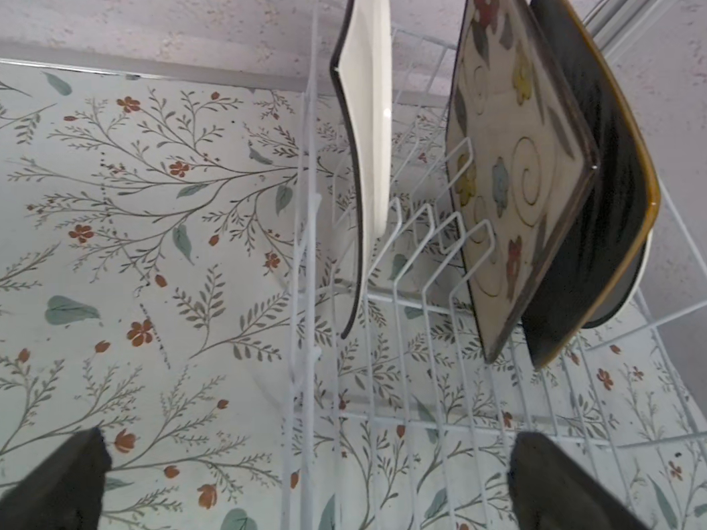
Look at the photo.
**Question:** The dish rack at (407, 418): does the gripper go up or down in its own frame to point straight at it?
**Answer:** It's down in the gripper's frame.

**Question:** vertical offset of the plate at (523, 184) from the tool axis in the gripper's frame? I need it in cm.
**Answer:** Move the gripper 2.3 centimeters down.

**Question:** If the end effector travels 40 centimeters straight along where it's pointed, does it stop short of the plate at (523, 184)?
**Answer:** no

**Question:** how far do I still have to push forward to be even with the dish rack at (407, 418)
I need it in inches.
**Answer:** Approx. 6.2 inches.

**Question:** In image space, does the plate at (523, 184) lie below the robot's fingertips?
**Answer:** No.

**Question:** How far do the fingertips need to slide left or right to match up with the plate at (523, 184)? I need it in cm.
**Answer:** From here, 12.8 centimeters right.

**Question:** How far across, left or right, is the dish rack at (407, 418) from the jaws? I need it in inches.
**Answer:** 2.7 inches right, roughly.

